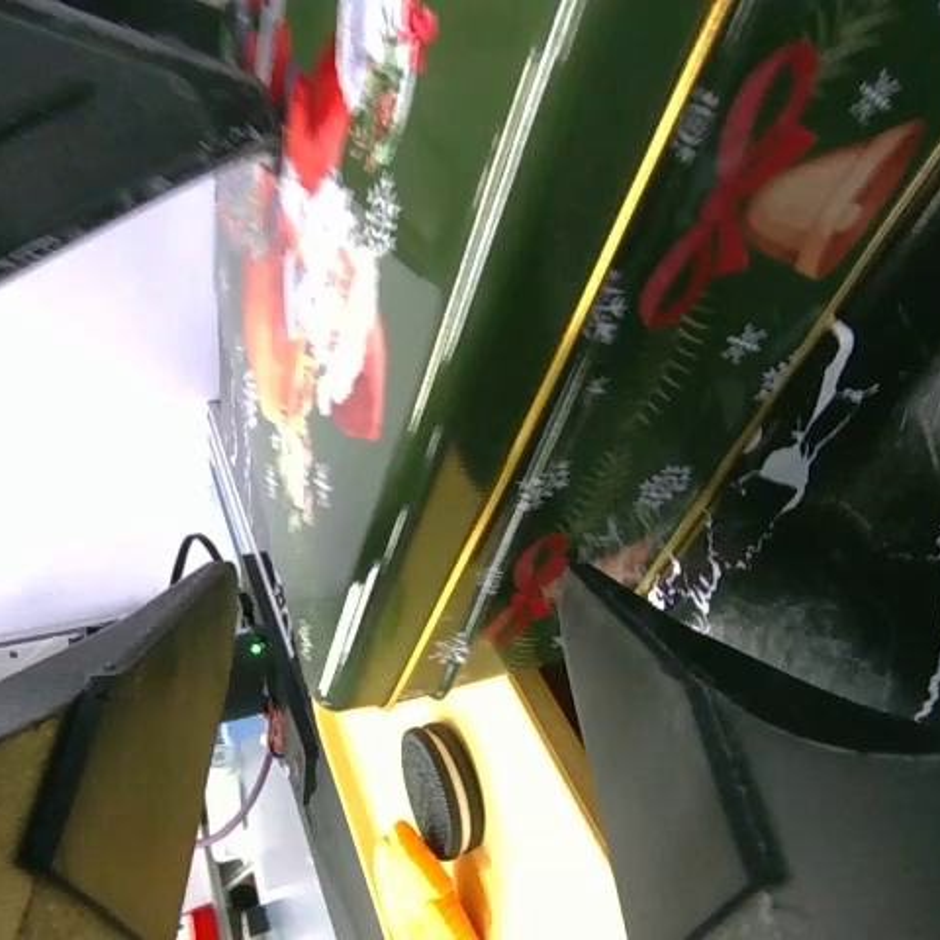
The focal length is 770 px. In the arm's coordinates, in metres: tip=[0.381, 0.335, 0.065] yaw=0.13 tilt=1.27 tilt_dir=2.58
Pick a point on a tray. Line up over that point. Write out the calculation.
Tray: at (555, 862)
Spot straight below the gripper: (396, 578)
Gap right in the image ≈ -0.026 m (measured in the arm's xy plane; from this camera angle, the point appears right of the landing spot)
Gap up in the image ≈ -0.100 m
Image right, in the arm's axes = (cos(yaw), sin(yaw)) = (cos(0.13), sin(0.13)) = (0.992, 0.130)
Image up, in the arm's axes = (-sin(yaw), cos(yaw)) = (-0.130, 0.992)
Move = gap right × image right + gap up × image up = -0.026 × (0.992, 0.130) + (-0.100) × (-0.130, 0.992) = (-0.013, -0.103) m
Target = tip + move = (0.381, 0.335) + (-0.013, -0.103) = (0.368, 0.232) m
Length of the move = √((-0.013)² + (-0.103)²) = 0.104 m
Lined up before moving (within 0.02 m)? 0.104 ≥ 0.02, so no
